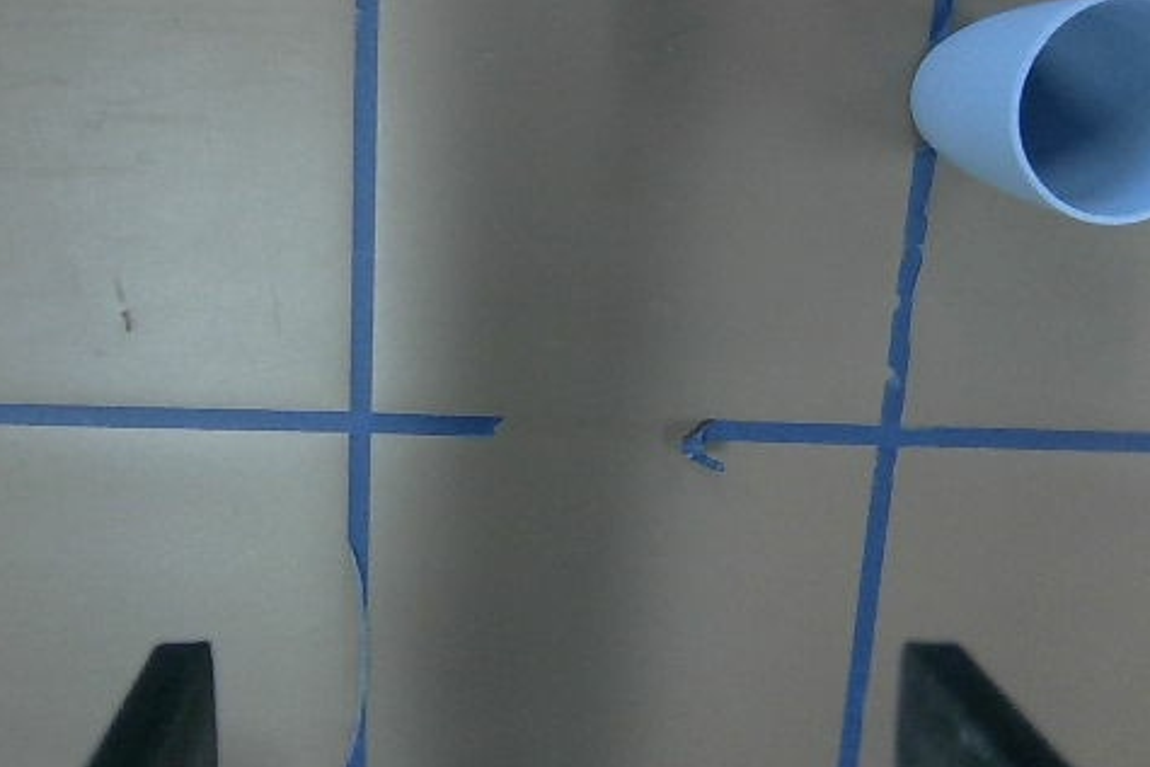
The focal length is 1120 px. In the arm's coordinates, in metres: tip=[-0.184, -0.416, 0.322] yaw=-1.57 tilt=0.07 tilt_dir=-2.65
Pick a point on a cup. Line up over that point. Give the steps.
Cup: pixel (1081, 105)
Spot straight below the gripper: (468, 265)
Error right in the image ≈ 0.245 m
Error up in the image ≈ 0.064 m
Image right, in the arm's axes = (cos(yaw), sin(yaw)) = (cos(-1.57), sin(-1.57)) = (0.001, -1.000)
Image up, in the arm's axes = (-sin(yaw), cos(yaw)) = (1.000, 0.001)
Move = error right × image right + error up × image up = 0.245 × (0.001, -1.000) + 0.064 × (1.000, 0.001) = (0.064, -0.245) m
Target = tip + move = (-0.184, -0.416) + (0.064, -0.245) = (-0.120, -0.661) m
Distance to move = √(0.064² + (-0.245)²) = 0.253 m
Lined up already (within 0.02 m)? 0.253 ≥ 0.02, so no
